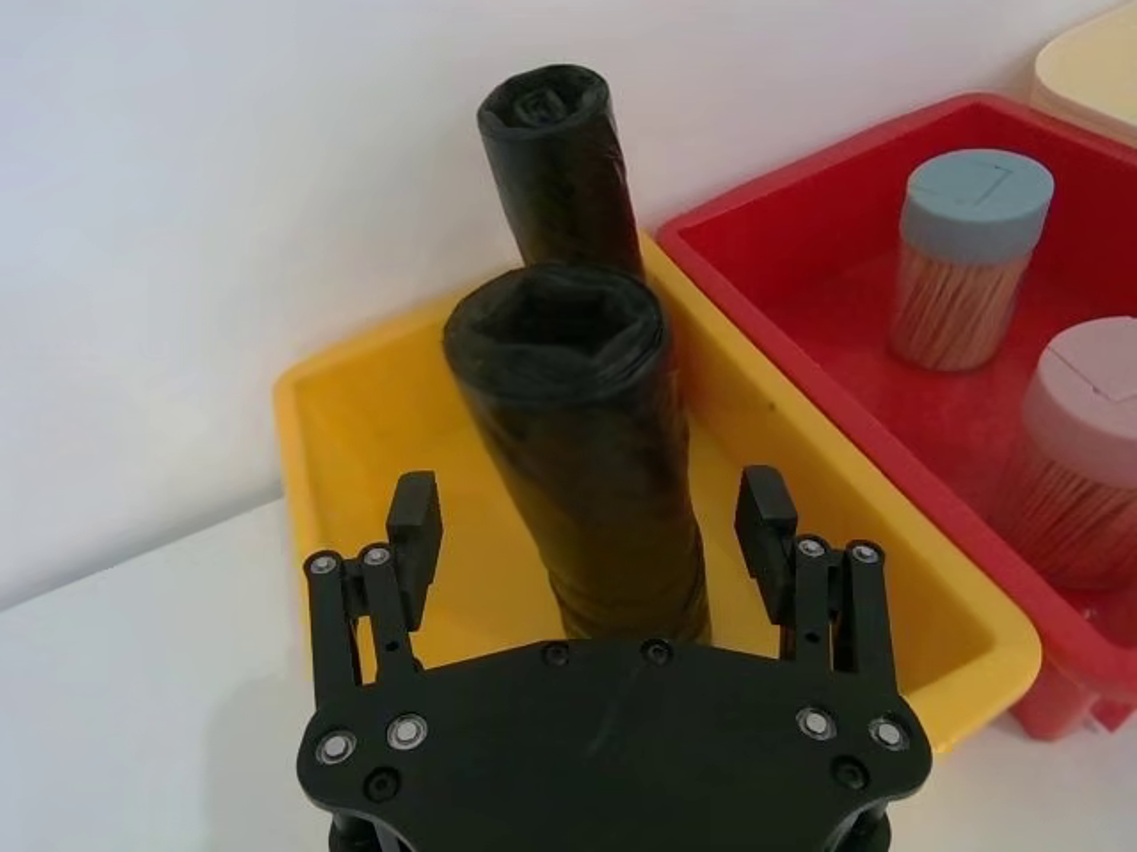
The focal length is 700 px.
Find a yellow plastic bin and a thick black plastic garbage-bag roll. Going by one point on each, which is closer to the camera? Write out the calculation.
Yellow plastic bin: pixel (357, 446), depth ≈ 34.7 cm
Thick black plastic garbage-bag roll: pixel (578, 428), depth ≈ 13.8 cm
Compare the depths: 13.8 < 34.7
Closer to the camera: thick black plastic garbage-bag roll
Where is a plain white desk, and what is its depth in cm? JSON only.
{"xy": [125, 712], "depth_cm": 30.4}
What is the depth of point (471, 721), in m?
0.106
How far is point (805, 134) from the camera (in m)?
0.342
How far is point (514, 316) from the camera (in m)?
0.152
